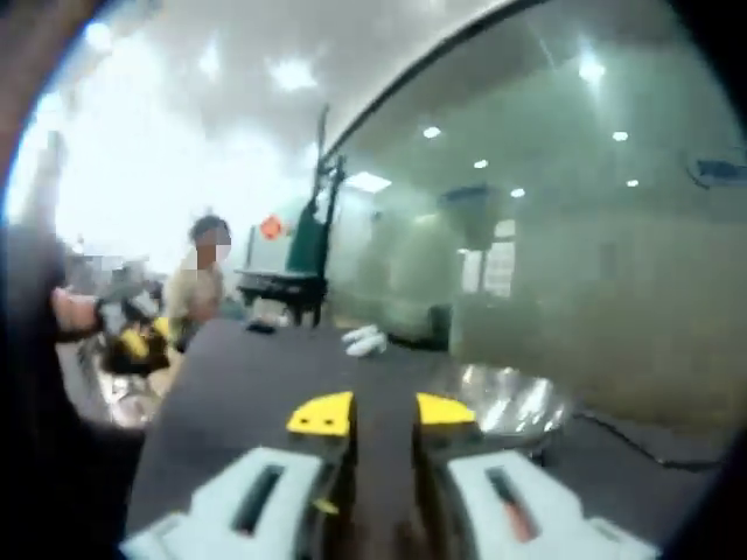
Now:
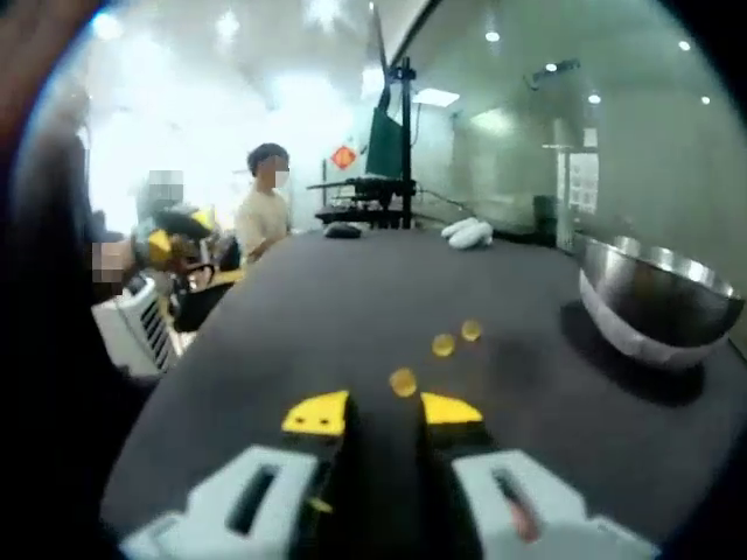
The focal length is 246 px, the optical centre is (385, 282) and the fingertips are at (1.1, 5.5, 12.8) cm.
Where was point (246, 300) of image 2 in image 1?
[193, 379]
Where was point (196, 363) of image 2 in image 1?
[165, 422]
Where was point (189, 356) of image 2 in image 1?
[158, 415]
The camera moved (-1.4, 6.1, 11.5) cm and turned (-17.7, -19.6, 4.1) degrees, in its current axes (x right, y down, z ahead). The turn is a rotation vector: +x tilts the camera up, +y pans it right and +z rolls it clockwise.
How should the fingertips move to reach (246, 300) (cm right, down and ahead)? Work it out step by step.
Same point in image 1: (193, 379)
Lens distortion: too large to triangulate
Estimated depth ≈ 25.7 cm
Right of the camera ≈ -16.4 cm
Down from the camera ≈ 2.1 cm
Offset = (right, down, depth) − fingertips = (-16.4, 2.1, 25.7) − (1.1, 5.5, 12.8) = (-17.5, -3.4, 12.9) cm
If I closed now, would that point be between the fingertips? no
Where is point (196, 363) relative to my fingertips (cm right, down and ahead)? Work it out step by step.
Same point in image 1: (165, 422)
Lens distortion: too large to triangulate
Estimated depth ≈ 14.1 cm
Right of the camera ≈ -14.7 cm
Down from the camera ≈ 6.3 cm
Offset = (right, down, depth) − fingertips = (-14.7, 6.3, 14.1) − (1.1, 5.5, 12.8) = (-15.8, 0.8, 1.3) cm
If I closed now, would that point be between the fingertips? no
